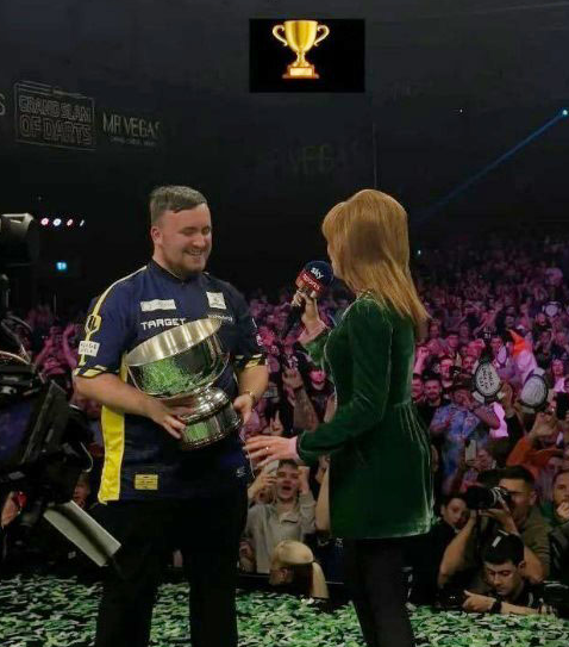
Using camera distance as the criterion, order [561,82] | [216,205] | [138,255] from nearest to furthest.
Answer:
1. [138,255]
2. [216,205]
3. [561,82]

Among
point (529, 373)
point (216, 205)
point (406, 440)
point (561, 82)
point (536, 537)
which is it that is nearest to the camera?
point (406, 440)

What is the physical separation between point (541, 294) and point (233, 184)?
251 centimetres

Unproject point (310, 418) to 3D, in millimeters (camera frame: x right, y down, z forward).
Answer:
(125, 467, 4682)

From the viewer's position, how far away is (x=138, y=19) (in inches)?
286

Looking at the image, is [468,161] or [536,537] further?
[468,161]

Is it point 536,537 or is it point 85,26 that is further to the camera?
point 85,26

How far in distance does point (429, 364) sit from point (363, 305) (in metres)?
3.03

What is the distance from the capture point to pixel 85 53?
7.78m

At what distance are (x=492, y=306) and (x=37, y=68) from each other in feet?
12.9

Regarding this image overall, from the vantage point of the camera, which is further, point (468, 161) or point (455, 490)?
point (468, 161)

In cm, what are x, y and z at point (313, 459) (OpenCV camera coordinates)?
(6, 30, 212)

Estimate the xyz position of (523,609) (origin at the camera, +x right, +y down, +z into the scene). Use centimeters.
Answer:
(90, 108, 358)

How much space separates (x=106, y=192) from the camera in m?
7.64

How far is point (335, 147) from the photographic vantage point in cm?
732

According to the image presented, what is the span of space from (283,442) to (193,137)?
5720 millimetres

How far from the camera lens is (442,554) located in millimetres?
3946

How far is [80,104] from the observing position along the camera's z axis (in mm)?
6305

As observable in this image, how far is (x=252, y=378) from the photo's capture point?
8.56 ft

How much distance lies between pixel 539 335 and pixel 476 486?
2.64 meters

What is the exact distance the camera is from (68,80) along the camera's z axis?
729cm

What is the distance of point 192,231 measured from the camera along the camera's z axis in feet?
8.00

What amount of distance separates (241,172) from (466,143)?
250cm
